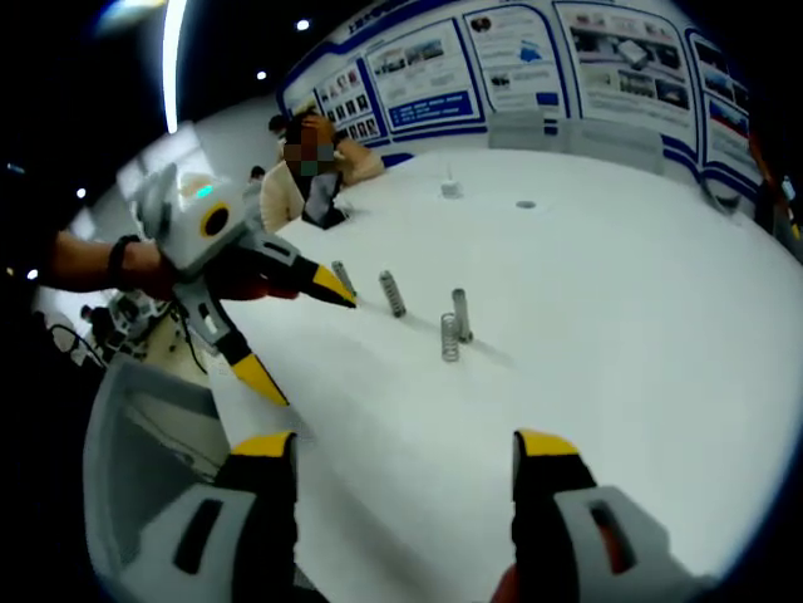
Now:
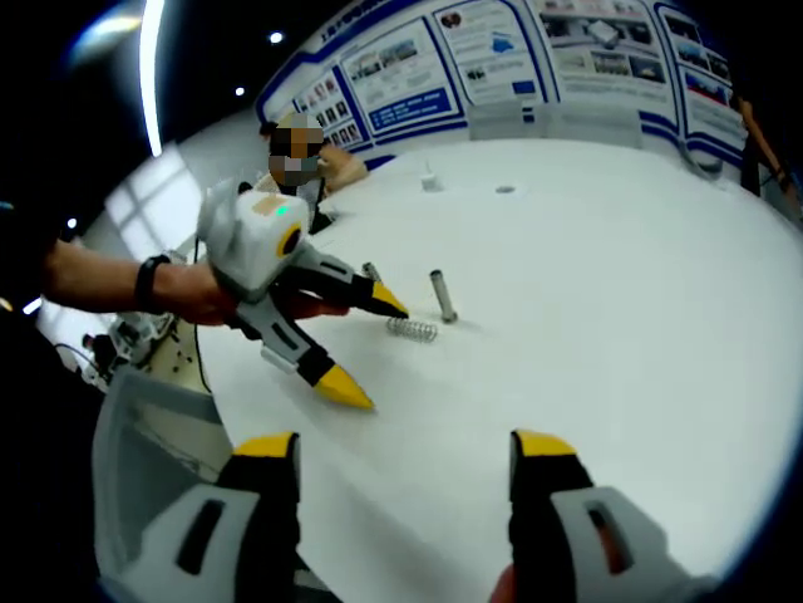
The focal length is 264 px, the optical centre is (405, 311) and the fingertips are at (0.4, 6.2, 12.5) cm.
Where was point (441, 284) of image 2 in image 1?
[462, 304]
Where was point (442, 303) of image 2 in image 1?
[460, 322]
